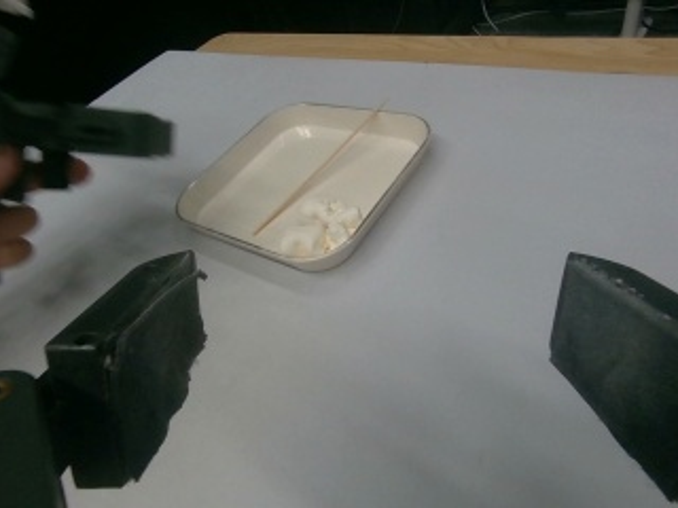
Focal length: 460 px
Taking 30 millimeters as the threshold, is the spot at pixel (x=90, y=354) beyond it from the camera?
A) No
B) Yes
B
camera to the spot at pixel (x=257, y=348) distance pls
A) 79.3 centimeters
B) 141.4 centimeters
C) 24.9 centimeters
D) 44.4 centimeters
C
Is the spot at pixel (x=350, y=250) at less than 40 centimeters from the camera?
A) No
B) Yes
B
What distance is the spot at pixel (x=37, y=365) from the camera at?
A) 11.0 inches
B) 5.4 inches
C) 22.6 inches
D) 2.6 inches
A
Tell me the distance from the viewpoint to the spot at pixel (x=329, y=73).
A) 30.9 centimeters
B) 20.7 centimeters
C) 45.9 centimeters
C
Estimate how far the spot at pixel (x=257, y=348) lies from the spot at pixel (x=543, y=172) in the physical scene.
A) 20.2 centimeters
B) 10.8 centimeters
A
